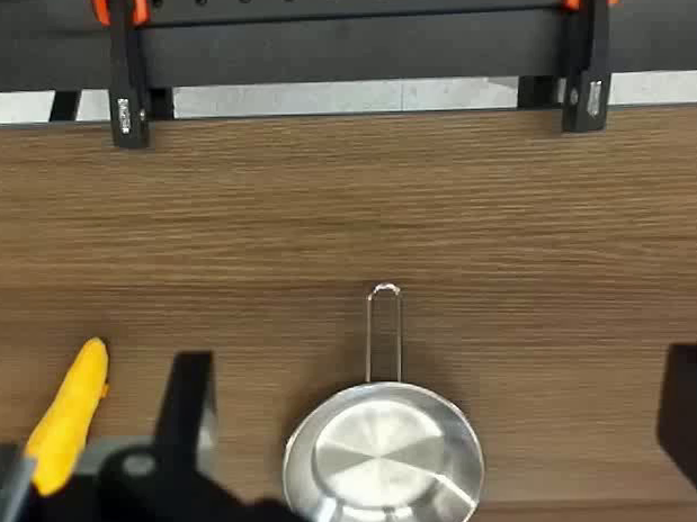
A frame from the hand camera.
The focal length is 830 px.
Of the surface at (402, 491) and the black pegboard table seen at (367, 46), the one with the larger depth is the surface at (402, 491).
In camera coordinates, the surface at (334, 70) has a depth of 49.2 centimetres.
The distance between the lens and the surface at (47, 129) is 50.0 centimetres.
The camera depth at the surface at (127, 48) is 45.4 centimetres.
The camera sees the surface at (566, 14) at a depth of 48.7 centimetres.
The camera is separated from the surface at (572, 98) by 48.6 centimetres.
